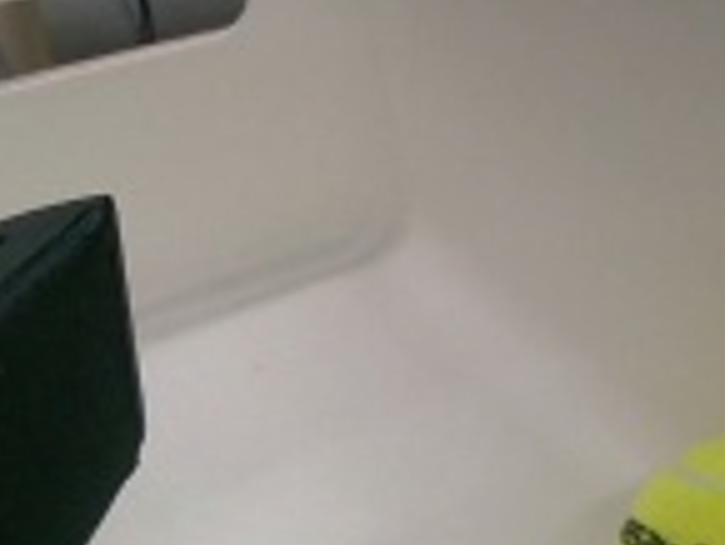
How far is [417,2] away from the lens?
337 millimetres

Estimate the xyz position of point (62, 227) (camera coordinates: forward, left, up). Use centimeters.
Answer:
(8.8, 2.2, 0.4)

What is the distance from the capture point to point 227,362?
0.356 meters

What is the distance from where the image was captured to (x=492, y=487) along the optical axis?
30.8 centimetres

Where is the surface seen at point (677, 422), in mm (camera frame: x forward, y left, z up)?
(292, -87, -42)

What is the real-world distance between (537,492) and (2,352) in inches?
9.69

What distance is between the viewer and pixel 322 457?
12.70 inches

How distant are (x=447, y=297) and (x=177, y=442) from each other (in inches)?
3.84

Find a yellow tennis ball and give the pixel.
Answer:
[722,537]

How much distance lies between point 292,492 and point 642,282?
0.114 m

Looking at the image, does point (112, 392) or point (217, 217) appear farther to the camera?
point (217, 217)

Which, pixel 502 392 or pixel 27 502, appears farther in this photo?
pixel 502 392

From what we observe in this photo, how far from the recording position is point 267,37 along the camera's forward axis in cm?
34.6

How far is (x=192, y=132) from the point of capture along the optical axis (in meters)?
0.348

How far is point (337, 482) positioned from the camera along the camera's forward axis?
31.5cm

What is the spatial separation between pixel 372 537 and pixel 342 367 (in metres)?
0.066

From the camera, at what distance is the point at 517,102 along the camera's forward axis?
1.028 feet
